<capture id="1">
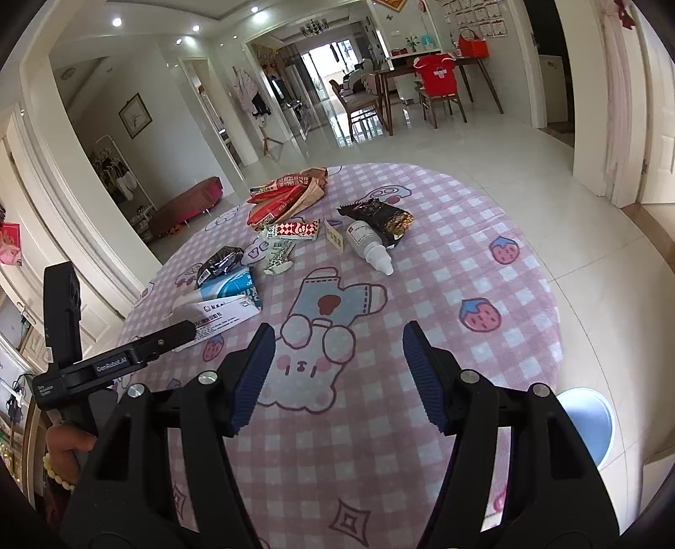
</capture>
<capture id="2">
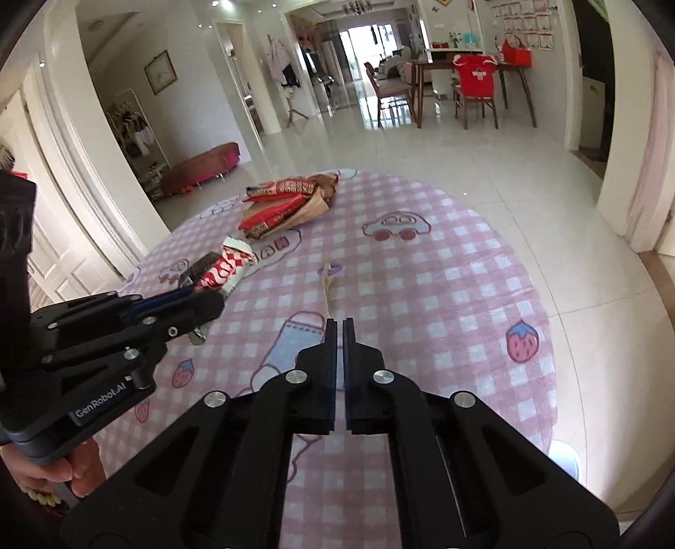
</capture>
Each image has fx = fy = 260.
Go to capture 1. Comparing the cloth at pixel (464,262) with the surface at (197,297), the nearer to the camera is the cloth at pixel (464,262).
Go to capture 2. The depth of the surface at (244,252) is 16 centimeters.
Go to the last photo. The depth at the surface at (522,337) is 14 centimeters.
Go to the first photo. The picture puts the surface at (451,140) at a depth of 205 centimeters.
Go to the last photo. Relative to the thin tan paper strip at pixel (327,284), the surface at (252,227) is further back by 7 centimeters.
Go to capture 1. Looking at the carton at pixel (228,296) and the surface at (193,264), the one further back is the surface at (193,264).
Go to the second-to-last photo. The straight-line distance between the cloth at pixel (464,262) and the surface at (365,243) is 8 centimeters.
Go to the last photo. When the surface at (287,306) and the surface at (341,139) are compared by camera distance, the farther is the surface at (341,139).
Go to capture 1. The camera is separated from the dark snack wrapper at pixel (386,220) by 23 centimeters.
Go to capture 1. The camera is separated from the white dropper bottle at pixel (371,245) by 22 centimeters.
